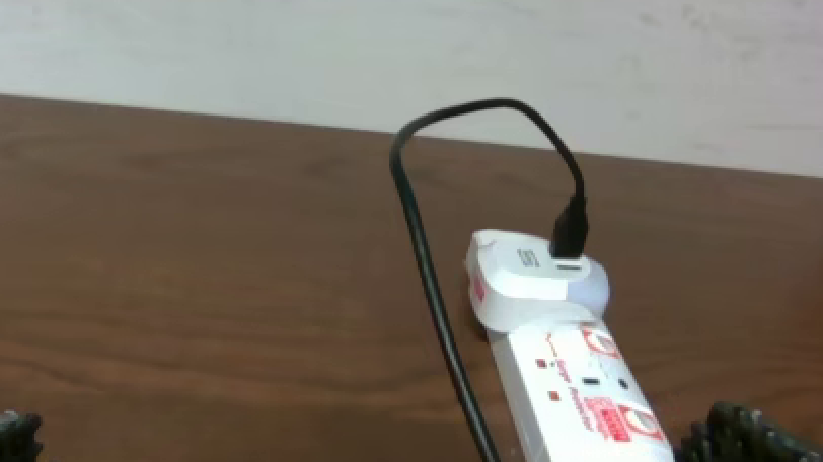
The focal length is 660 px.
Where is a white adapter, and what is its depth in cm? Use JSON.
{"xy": [596, 450], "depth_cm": 27.5}
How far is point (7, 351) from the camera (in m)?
0.324
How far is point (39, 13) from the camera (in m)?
0.550
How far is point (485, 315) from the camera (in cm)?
35.0
